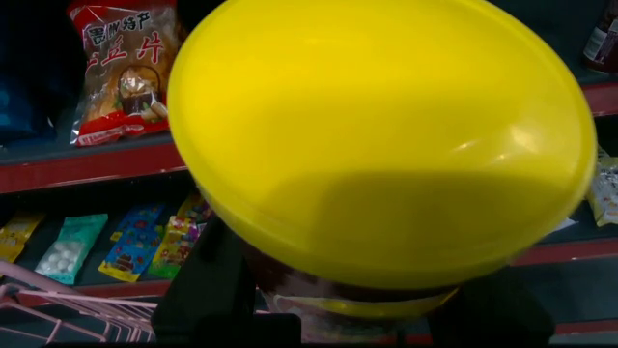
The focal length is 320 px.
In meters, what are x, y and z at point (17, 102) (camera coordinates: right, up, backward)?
(-0.473, 0.127, -0.496)

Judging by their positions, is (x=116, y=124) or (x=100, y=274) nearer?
(x=116, y=124)

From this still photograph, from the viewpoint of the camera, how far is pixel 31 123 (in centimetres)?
50.3

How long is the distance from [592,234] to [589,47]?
0.47 meters

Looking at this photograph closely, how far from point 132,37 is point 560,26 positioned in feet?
2.14

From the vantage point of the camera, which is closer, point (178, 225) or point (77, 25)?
point (77, 25)

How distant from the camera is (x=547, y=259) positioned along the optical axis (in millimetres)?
694

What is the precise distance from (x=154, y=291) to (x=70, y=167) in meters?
0.42

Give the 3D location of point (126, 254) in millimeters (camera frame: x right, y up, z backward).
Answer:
(-473, -186, -794)

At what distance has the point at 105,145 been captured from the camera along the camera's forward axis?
453 millimetres

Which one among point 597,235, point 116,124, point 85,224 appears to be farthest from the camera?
point 85,224

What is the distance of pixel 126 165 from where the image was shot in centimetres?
45.0

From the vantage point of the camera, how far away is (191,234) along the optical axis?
81.2 centimetres

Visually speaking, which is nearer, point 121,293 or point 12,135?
point 12,135

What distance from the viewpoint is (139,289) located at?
0.77 m

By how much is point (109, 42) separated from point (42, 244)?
0.85m

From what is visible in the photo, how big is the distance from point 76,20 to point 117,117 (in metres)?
0.20

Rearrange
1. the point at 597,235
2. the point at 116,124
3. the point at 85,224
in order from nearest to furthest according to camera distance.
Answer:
the point at 116,124
the point at 597,235
the point at 85,224

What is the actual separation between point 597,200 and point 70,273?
1.31 m

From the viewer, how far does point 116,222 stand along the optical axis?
2.984 feet

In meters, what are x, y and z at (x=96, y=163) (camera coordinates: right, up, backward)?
(-0.318, 0.026, -0.455)

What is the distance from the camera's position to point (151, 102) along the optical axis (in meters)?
0.44

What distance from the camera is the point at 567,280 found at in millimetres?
976
